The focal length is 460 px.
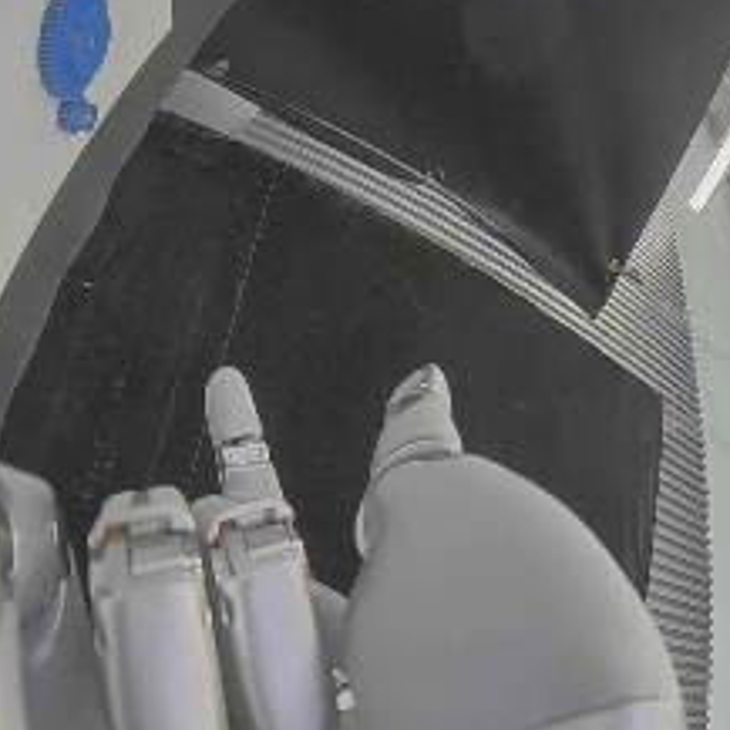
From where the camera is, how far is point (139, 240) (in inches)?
30.80

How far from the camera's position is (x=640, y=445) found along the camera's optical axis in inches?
46.44

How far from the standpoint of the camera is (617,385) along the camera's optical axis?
119.4 cm

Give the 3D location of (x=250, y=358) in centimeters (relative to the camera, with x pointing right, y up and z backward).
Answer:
(-21.2, 1.2, -83.3)

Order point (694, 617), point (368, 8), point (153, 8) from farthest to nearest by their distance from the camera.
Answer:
point (694, 617) → point (368, 8) → point (153, 8)

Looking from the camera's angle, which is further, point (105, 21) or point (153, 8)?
point (153, 8)

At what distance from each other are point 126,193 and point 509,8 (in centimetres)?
85.5

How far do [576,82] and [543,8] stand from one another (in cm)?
16.9

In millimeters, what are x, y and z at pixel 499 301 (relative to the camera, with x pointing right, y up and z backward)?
(323, 128, -1073)

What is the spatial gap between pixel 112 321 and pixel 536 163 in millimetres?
1011

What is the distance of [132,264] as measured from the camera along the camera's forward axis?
2.535ft

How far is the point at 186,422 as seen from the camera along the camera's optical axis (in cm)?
77.4

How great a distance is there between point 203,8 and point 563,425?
102.7cm

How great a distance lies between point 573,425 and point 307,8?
1.015 meters

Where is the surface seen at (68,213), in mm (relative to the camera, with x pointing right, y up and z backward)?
(-223, 98, -301)

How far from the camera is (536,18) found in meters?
0.897

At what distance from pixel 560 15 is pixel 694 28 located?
37.0 centimetres

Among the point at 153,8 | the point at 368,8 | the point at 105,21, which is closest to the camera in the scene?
the point at 105,21

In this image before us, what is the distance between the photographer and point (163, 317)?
78.6cm

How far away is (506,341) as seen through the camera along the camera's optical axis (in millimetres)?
1056

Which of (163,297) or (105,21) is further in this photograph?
(163,297)

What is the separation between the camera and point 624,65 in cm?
93.4

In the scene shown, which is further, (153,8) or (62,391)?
(62,391)
